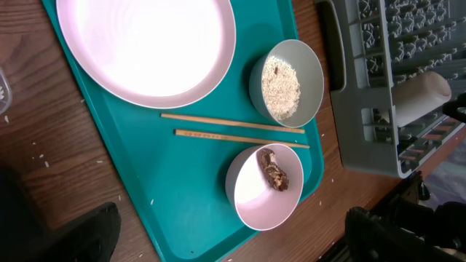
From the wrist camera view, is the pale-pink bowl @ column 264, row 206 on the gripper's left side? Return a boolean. false
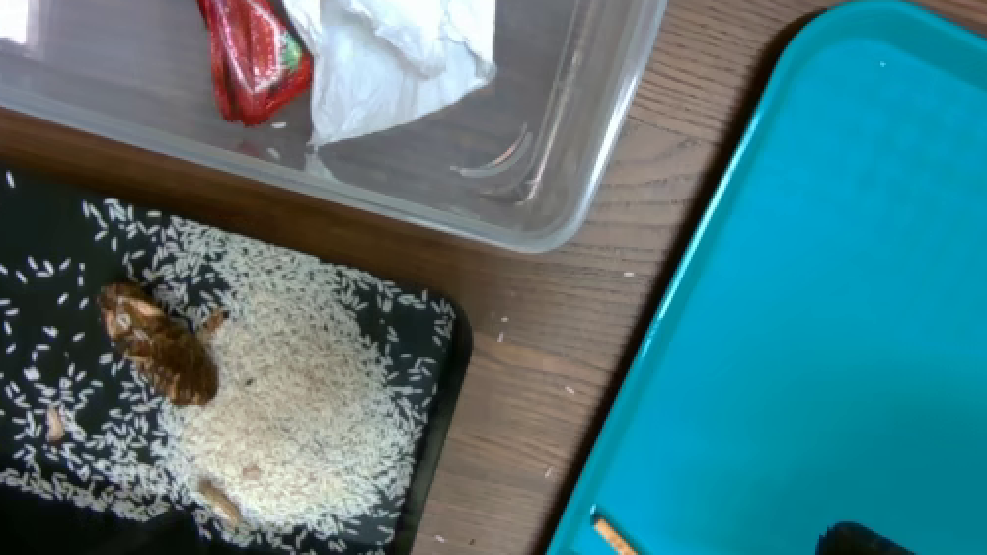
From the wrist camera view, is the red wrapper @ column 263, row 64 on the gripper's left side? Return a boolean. true
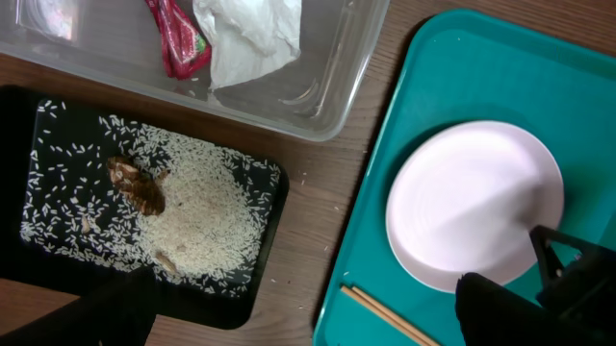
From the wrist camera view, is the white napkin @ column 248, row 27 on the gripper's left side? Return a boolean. true
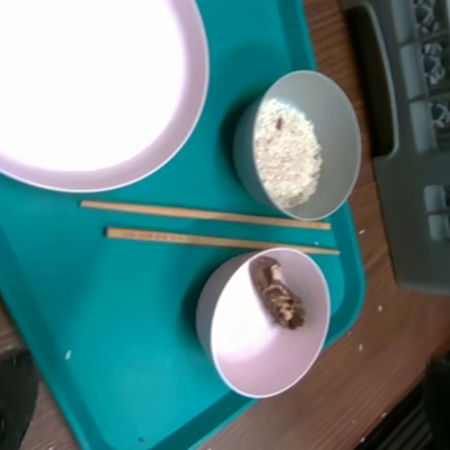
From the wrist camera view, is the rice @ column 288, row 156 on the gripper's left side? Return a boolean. false
